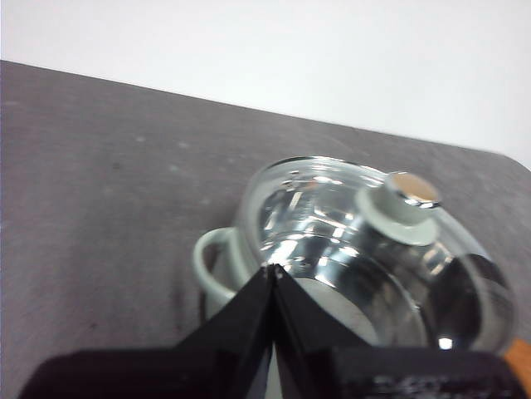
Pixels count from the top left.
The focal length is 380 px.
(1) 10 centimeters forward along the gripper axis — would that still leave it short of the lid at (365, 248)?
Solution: Yep.
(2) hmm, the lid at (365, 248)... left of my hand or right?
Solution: right
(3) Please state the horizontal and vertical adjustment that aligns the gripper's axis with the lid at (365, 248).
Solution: 9.9 centimeters right; 11.7 centimeters down.
